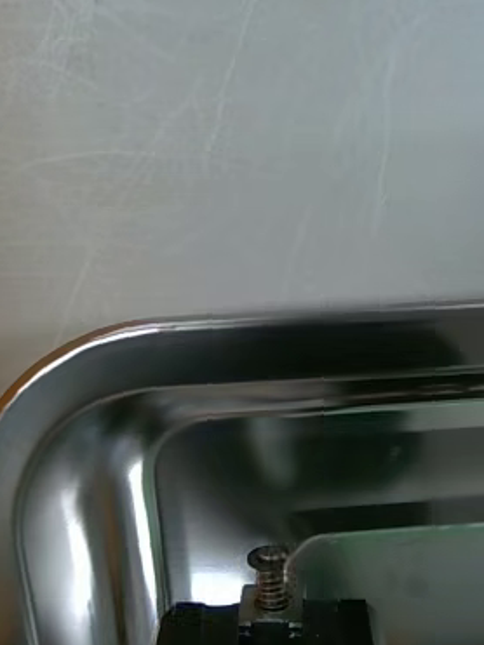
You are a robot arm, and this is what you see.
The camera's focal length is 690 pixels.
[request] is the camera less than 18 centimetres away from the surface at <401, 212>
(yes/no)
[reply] yes
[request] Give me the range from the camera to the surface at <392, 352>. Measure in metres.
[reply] approximately 0.114 metres
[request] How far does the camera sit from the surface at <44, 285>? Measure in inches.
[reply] approximately 5.8 inches
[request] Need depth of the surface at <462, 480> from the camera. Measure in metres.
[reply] approximately 0.152 metres
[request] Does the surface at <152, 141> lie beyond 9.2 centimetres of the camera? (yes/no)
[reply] yes
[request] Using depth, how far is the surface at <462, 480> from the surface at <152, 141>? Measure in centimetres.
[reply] approximately 10.0 centimetres
